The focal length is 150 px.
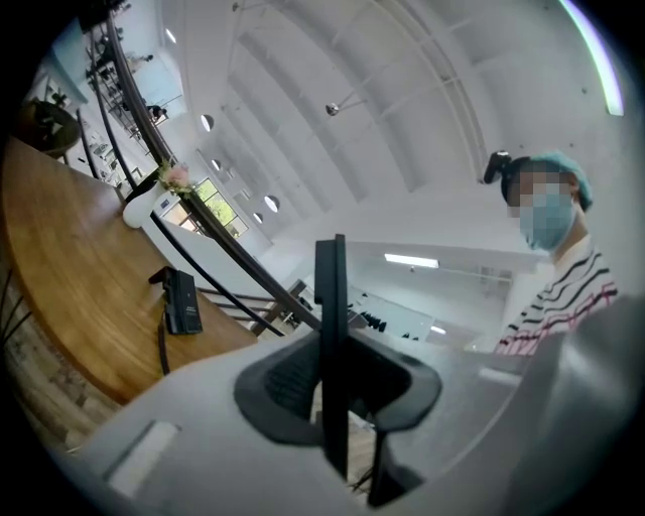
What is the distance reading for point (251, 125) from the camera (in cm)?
375.3

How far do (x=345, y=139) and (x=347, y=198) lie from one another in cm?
155.5

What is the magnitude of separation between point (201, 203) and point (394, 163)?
3294mm

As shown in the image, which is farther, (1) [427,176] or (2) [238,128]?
(2) [238,128]

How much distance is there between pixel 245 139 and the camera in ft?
14.11

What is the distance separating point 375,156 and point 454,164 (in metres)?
1.56

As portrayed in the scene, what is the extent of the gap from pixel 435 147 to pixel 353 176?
207.5cm

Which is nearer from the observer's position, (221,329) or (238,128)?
(221,329)

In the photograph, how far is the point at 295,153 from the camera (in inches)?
155.67

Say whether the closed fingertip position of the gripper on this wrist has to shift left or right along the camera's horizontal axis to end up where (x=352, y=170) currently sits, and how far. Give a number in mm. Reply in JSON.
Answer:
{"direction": "right", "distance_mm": 601}

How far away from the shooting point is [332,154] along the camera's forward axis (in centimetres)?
337.1

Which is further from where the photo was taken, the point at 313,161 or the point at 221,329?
the point at 313,161

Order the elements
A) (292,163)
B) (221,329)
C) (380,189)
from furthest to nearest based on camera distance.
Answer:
1. (292,163)
2. (380,189)
3. (221,329)

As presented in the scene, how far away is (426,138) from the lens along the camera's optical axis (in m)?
1.92

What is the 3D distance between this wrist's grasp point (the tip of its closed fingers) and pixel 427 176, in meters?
3.42

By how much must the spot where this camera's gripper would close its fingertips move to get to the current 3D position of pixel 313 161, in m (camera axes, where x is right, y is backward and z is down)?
(-0.399, -3.739, -2.753)

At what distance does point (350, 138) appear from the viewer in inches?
111.57

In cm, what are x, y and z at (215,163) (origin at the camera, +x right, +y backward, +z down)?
(-467.2, -488.2, -391.6)

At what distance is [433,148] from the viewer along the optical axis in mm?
1970

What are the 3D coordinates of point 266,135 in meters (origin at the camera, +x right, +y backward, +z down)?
(-1.929, -3.852, -3.861)

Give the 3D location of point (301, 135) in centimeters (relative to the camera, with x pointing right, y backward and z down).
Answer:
(-69.4, -339.5, -326.7)

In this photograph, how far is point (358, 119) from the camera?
237.5cm

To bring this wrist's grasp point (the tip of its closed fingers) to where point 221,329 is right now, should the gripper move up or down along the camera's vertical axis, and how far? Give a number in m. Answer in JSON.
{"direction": "down", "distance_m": 0.298}

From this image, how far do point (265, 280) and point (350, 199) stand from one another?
3814 millimetres

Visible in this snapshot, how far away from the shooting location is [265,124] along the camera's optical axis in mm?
3585

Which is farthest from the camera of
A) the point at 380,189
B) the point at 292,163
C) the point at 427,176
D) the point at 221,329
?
the point at 292,163

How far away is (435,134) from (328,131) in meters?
2.34
